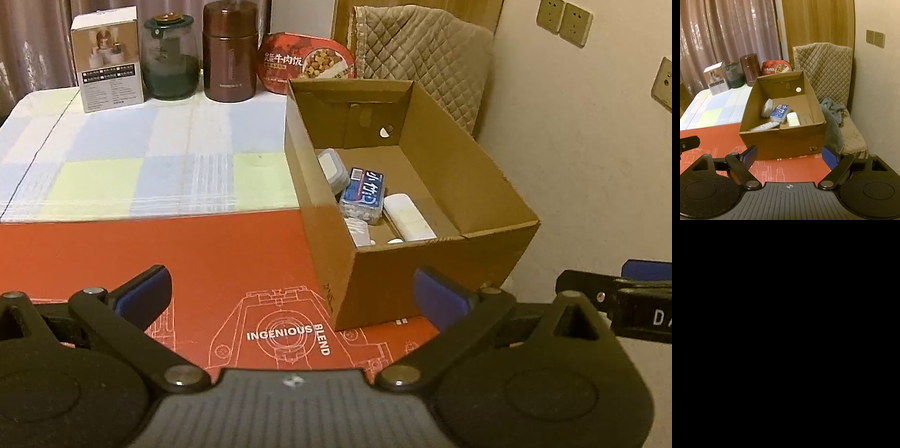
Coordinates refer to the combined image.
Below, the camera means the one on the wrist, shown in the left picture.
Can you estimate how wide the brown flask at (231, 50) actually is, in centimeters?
11.1 cm
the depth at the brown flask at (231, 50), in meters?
0.679 m
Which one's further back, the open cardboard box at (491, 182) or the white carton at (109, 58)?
The white carton
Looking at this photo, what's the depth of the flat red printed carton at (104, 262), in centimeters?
40.8 cm
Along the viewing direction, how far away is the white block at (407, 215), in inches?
18.7 in
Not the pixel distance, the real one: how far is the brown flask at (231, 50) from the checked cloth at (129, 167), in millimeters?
297 mm
